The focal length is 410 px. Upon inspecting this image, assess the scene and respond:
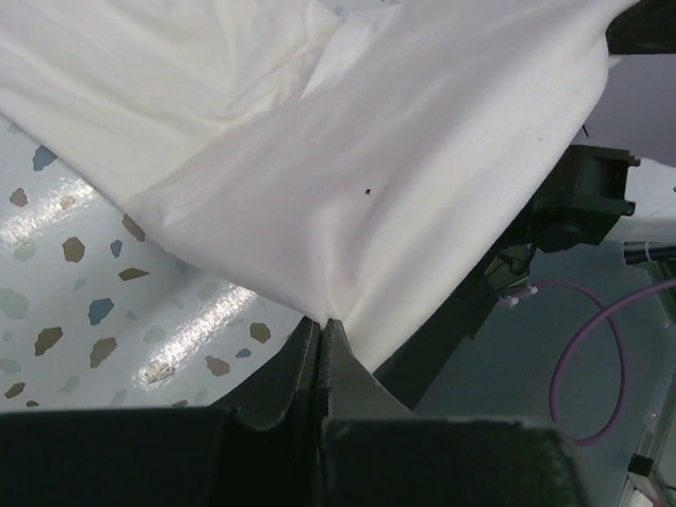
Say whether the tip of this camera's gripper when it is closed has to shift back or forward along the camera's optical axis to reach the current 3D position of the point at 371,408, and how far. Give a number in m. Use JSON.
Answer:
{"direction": "back", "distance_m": 0.114}

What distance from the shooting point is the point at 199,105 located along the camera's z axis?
309 mm

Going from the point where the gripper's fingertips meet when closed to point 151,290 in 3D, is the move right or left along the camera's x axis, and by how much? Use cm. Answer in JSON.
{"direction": "left", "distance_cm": 12.6}

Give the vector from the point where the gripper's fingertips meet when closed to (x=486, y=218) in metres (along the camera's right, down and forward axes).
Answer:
(0.067, -0.041, 0.022)

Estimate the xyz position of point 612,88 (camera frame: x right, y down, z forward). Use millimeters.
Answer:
(375, -237, 571)

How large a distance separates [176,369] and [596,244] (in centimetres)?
36.7

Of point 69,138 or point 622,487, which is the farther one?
point 622,487

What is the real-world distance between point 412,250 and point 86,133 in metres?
0.238

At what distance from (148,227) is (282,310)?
0.392 ft

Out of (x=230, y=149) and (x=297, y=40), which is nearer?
(x=230, y=149)

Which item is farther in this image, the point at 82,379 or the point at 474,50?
the point at 82,379

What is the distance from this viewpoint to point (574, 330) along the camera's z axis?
1.852 feet

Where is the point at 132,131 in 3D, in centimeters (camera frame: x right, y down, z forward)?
(-14.8, -8.8, 28.5)

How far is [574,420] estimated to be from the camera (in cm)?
54.8

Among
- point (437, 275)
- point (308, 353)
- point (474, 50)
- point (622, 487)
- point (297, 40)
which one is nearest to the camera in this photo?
point (308, 353)

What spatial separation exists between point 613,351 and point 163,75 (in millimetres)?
689

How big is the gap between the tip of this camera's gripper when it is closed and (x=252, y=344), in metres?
0.190

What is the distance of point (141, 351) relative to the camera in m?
0.278

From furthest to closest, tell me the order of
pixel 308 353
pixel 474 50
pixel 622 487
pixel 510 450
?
pixel 622 487 → pixel 474 50 → pixel 308 353 → pixel 510 450

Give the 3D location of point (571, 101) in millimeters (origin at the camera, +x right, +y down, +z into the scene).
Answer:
(103, -70, 185)

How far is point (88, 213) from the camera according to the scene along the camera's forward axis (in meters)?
0.267

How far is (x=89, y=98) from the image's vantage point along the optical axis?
0.894 feet

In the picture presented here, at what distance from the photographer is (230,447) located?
3.8 cm

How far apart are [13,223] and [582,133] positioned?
0.697 m

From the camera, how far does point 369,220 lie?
0.170 meters

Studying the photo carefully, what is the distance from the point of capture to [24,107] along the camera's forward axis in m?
0.253

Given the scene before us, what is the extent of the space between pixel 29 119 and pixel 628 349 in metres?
0.795
